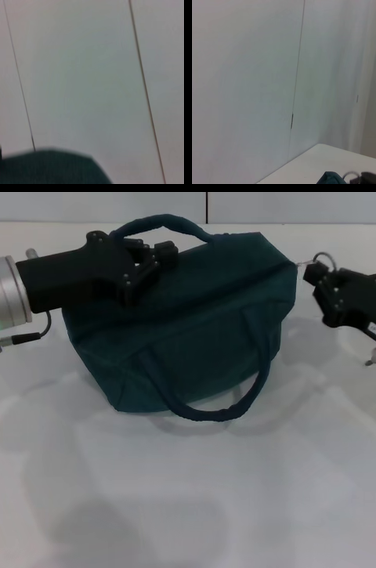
Query: Tell me if the point at <261, 172> is nearer to the camera than 10 inches. Return a boolean.
Result: false
Query: By what amount is the point at <325, 40> deeper than the point at <246, 146>?
Result: 10.6 inches
Query: Please tell me the depth of the smooth pale wall seen at <245, 76> as seen from the camera.
Result: 17.6 inches
Query: Where along the depth axis is the point at <288, 102>, counting from the camera?
Result: 24.0 inches
Query: Distance of the point at <246, 27> from the lens?
Result: 16.8 inches
Query: Next: depth of the point at <352, 171> minus depth of the point at <198, 137>.
Result: 10.8 inches
Query: Taking depth into account, what's the distance between the smooth pale wall seen at <245, 76> and the point at <198, 137>?
Result: 5.5 inches
